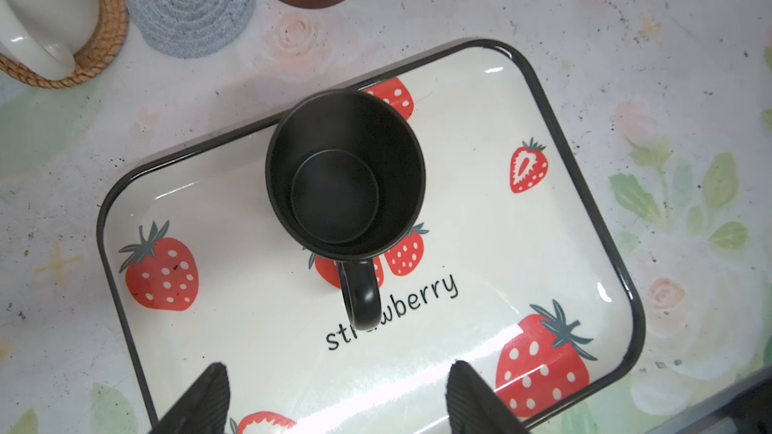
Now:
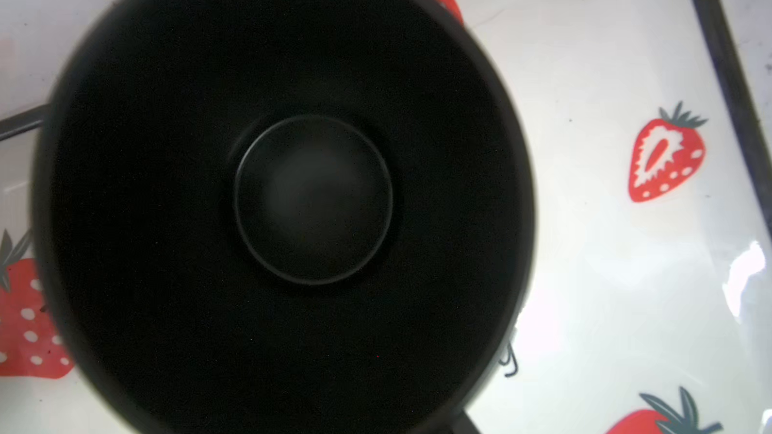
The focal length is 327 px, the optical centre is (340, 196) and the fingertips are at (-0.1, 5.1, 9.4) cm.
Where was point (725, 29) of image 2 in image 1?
[546, 100]
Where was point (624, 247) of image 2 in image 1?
[512, 218]
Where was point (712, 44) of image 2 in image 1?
[541, 108]
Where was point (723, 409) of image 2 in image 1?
[578, 311]
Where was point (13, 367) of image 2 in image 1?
[157, 303]
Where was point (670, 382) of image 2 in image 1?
[546, 296]
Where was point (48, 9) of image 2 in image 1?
[180, 97]
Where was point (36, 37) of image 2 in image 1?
[172, 112]
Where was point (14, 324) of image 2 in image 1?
[157, 277]
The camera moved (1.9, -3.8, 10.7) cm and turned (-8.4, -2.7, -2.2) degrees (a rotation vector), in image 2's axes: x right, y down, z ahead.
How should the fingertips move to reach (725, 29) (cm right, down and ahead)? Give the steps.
Same point in image 1: (546, 100)
Lens distortion: small
With the camera's turn undone = (546, 100) rotated by (8.4, 2.7, 2.2) degrees = (586, 50)
Shift in x = 586 − 725 = -139 px
Pixels from centre = 586 − 340 = 246 px
Depth = (focal length × move right − pixels from centre × move ahead) / shift = (327 × 1.9 − 246 × 10.7) / (-139) = (621.3 − 2632.2) / (-139) = -2010.9 / (-139) = 14.5 cm
Right of the camera ≈ 17.1 cm
Down from the camera ≈ -6.9 cm
Offset = (right, down, depth) − fingertips = (17.1, -6.9, 14.5) − (-0.1, 5.1, 9.4) = (17.2, -12.0, 5.1) cm
Between the fingers? no
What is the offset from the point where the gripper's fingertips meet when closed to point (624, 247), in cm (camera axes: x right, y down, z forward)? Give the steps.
Same point in image 1: (512, 218)
Lens distortion: small
With the camera's turn undone = (512, 218) rotated by (8.4, 2.7, 2.2) degrees = (532, 177)
Shift in x = 532 − 624 = -92 px
Pixels from centre = 532 − 340 = 192 px
Depth = (focal length × move right − pixels from centre × move ahead) / shift = (327 × 1.9 − 192 × 10.7) / (-92) = (621.3 − 2054.4) / (-92) = -1433.1 / (-92) = 15.6 cm
Right of the camera = (x − centre x) × depth / focal length = (624 − 340) × 15.6 / 327 = 13.5 cm
Down from the camera = (y − centre y) × depth / focal length = (247 − 196) × 15.6 / 327 = 2.4 cm
Offset = (right, down, depth) − fingertips = (13.5, 2.4, 15.6) − (-0.1, 5.1, 9.4) = (13.6, -2.7, 6.2) cm
Between the fingers? no
